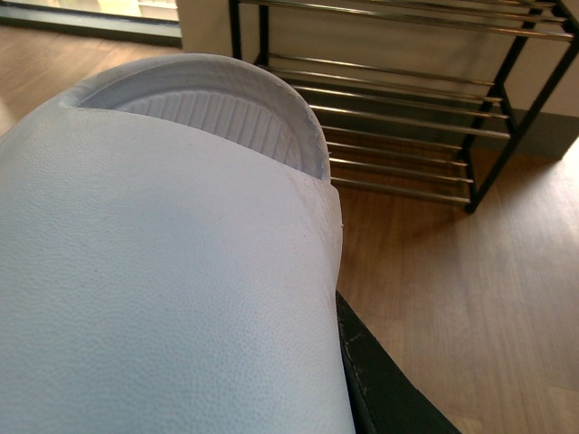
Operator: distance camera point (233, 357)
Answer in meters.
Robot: 0.065 meters
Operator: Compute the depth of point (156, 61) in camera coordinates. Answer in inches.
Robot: 3.9 inches
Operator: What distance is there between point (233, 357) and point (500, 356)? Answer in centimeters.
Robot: 59.1 centimeters
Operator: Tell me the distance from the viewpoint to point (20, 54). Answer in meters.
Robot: 1.087 meters
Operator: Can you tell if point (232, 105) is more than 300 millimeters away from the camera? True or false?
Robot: False
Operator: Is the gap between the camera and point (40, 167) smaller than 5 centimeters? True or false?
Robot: False
